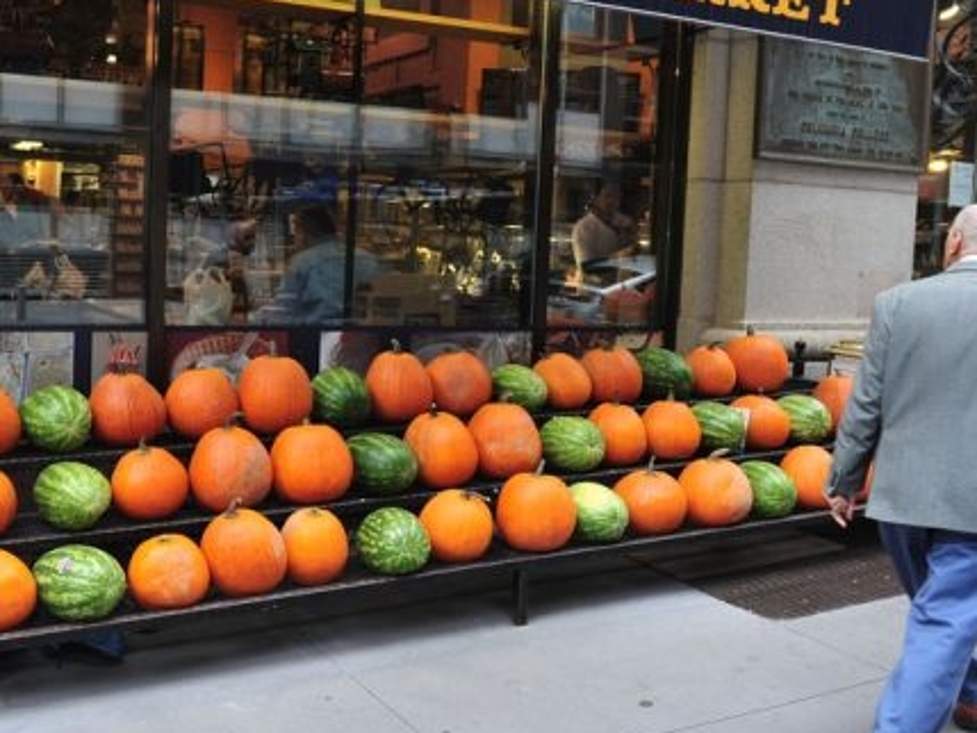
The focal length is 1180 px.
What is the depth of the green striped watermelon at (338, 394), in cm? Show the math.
Opposite edges: (341, 366), (341, 428)
Physical span ≈ 29.8 cm
Apparent span = 428 - 366 = 62 px
Depth = focal length · physical span / apparent span = 1180 · 29.8 / 62 = 567.2 cm
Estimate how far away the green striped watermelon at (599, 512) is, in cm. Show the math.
Opposite edges: (599, 483), (599, 543)
Physical span ≈ 27.8 cm
Apparent span = 543 - 483 = 60 px
Depth = focal length · physical span / apparent span = 1180 · 27.8 / 60 = 546.7 cm
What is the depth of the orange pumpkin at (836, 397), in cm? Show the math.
Opposite edges: (852, 373), (832, 429)
Physical span ≈ 34.9 cm
Apparent span = √((852 - 832)² + (429 - 373)²) = 59 px
Depth = focal length · physical span / apparent span = 1180 · 34.9 / 59 = 698.0 cm
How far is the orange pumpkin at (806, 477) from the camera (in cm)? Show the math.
Opposite edges: (806, 445), (806, 509)
Physical span ≈ 34.1 cm
Apparent span = 509 - 445 = 64 px
Depth = focal length · physical span / apparent span = 1180 · 34.1 / 64 = 628.7 cm
